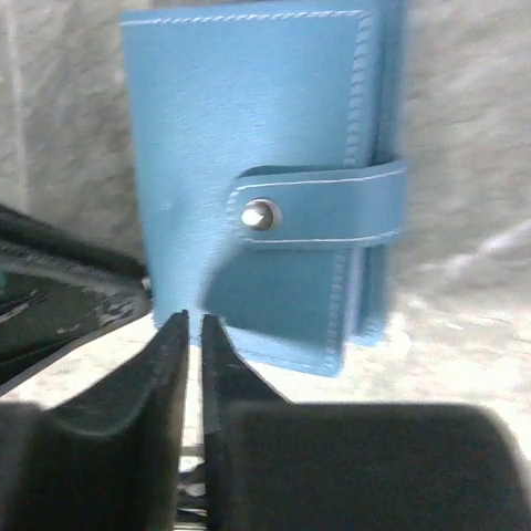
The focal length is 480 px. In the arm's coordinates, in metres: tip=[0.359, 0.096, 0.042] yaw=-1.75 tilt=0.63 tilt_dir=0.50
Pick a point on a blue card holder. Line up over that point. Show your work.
Blue card holder: at (263, 80)
Spot straight below the gripper: (231, 285)
Error right in the picture ≈ 0.017 m
Error up in the picture ≈ 0.071 m
Picture right, in the arm's axes = (cos(yaw), sin(yaw)) = (cos(-1.75), sin(-1.75)) = (-0.178, -0.984)
Picture up, in the arm's axes = (-sin(yaw), cos(yaw)) = (0.984, -0.178)
Move = error right × picture right + error up × picture up = 0.017 × (-0.178, -0.984) + 0.071 × (0.984, -0.178) = (0.067, -0.029) m
Goal = tip + move = (0.359, 0.096) + (0.067, -0.029) = (0.426, 0.067) m
Length of the move = √(0.067² + (-0.029)²) = 0.073 m
Lined up to begin with (within 0.02 m)? 0.073 ≥ 0.02, so no
